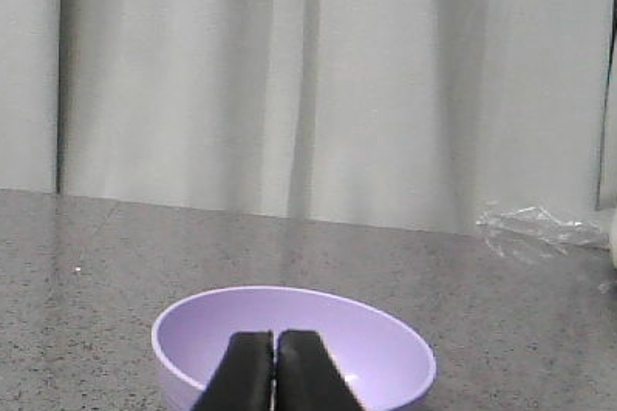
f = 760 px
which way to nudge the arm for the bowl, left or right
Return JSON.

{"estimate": "right"}

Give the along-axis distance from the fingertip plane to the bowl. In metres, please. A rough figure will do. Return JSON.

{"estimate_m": 0.25}

